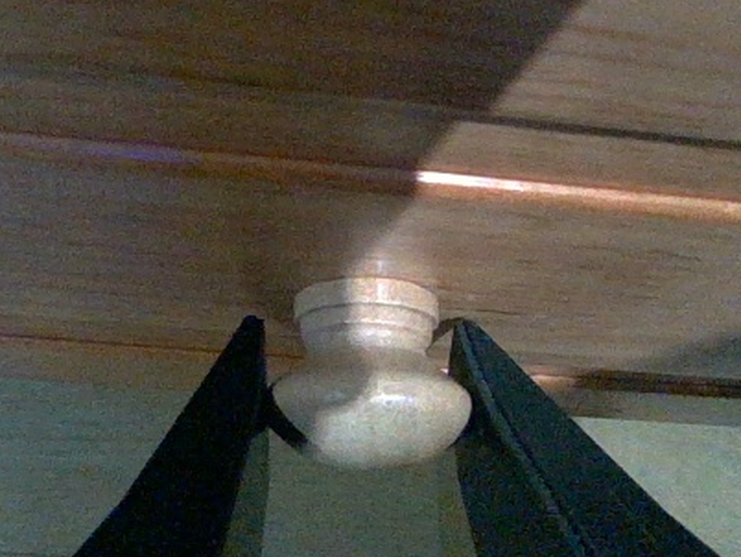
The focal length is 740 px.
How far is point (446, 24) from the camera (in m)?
0.055
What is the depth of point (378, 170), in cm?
6.8
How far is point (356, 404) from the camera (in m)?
0.076
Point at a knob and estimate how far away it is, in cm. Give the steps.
Pixel: (367, 379)
Opposite edges: (332, 281), (395, 466)
Size in pixels = √((395 - 332)² + (466 - 281)²) = 195 px
True size ≈ 2.2 cm
Depth = focal length · true size / size in pixels = 740 · 2.2 / 195 = 8.3 cm
